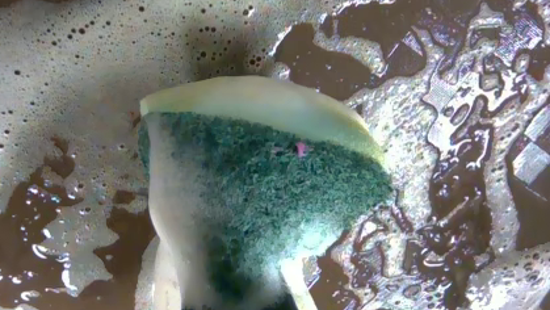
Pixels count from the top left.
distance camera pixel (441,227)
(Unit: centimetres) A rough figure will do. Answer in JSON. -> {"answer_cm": 15}
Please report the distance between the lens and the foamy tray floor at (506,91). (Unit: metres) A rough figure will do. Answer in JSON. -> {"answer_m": 0.13}
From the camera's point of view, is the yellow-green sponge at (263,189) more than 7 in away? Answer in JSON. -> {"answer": false}
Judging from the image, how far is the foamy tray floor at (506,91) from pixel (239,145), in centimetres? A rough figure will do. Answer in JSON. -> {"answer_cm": 9}
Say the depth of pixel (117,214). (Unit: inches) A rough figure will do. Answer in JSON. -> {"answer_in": 5}
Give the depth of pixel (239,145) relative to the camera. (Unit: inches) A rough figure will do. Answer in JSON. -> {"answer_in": 3}
